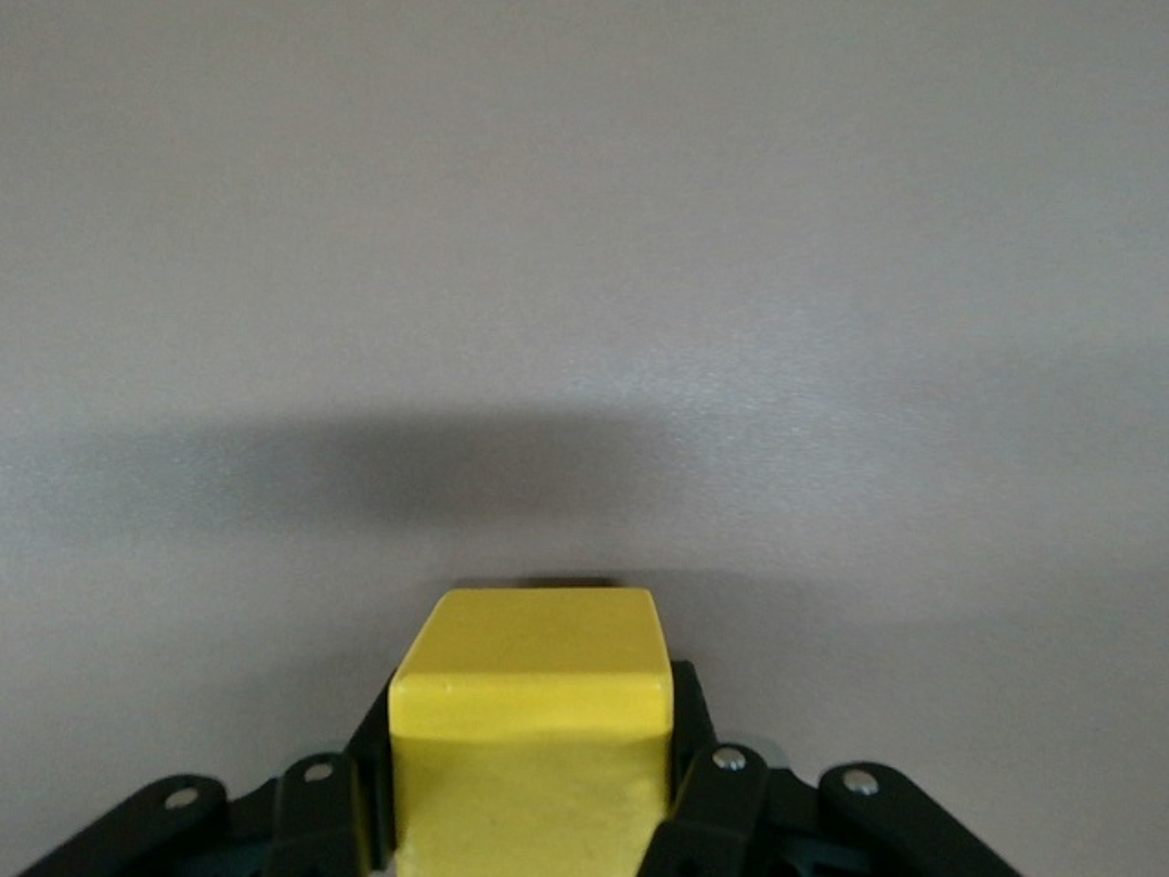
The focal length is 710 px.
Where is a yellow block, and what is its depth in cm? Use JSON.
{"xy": [534, 693], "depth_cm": 11.9}
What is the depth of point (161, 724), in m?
0.181
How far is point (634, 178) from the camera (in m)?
0.182
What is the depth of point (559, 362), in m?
0.182
